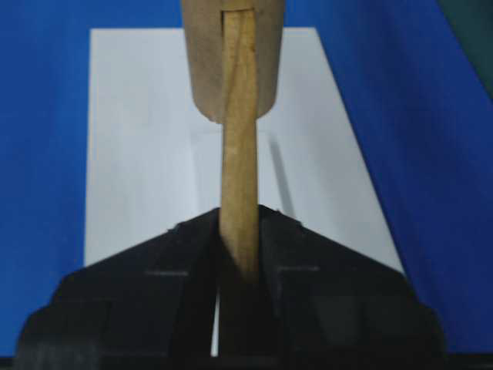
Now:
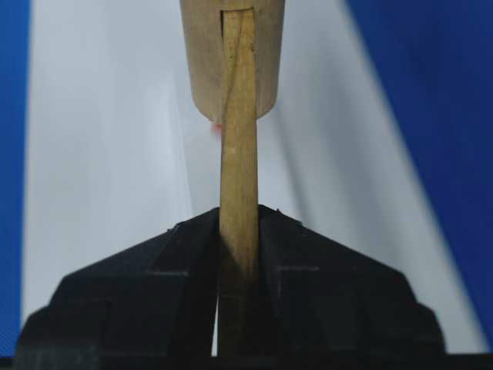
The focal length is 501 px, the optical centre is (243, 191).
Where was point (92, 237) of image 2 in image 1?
hidden
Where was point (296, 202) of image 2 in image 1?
hidden
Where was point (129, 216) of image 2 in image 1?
hidden
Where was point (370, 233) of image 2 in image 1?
hidden
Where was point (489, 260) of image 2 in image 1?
[465, 289]
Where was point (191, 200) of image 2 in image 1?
hidden
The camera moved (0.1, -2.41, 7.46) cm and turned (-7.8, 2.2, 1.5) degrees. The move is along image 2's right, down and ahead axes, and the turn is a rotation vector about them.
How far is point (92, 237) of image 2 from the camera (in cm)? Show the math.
Match in image 1: hidden, so can't triangulate
Depth ≈ 28.2 cm
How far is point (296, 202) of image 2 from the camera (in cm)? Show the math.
Match in image 1: hidden, so can't triangulate
Depth ≈ 30.3 cm
